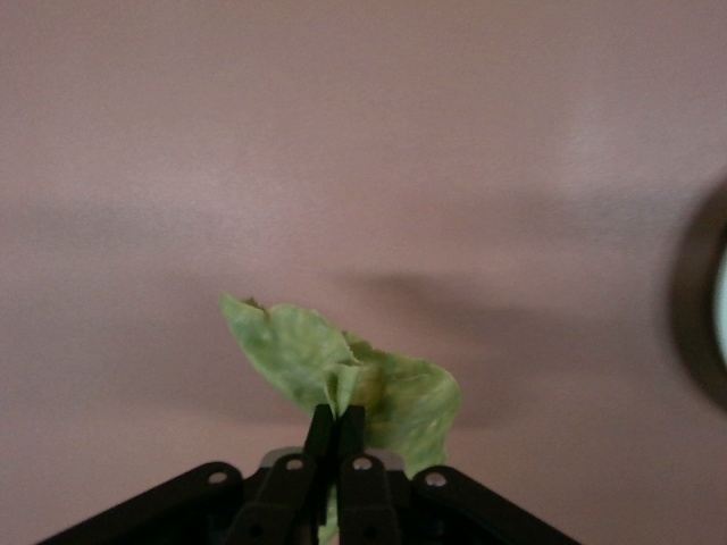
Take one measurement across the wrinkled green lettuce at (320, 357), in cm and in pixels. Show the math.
Physical size ~ 9.9 cm
Endpoints: (221, 296), (444, 433)
Size in pixels = sqrt((444 - 221)**2 + (433 - 296)**2) = 262 px
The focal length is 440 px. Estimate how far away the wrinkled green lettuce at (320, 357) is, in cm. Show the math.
Depth = focal length * physical size / size in pixels = 440 * 9.9 / 262 = 16.6 cm
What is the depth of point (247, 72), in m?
0.280
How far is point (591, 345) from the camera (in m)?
0.290
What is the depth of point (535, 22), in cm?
26.3
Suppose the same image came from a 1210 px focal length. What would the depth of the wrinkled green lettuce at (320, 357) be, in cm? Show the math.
Depth = focal length * physical size / size in pixels = 1210 * 9.9 / 262 = 45.7 cm
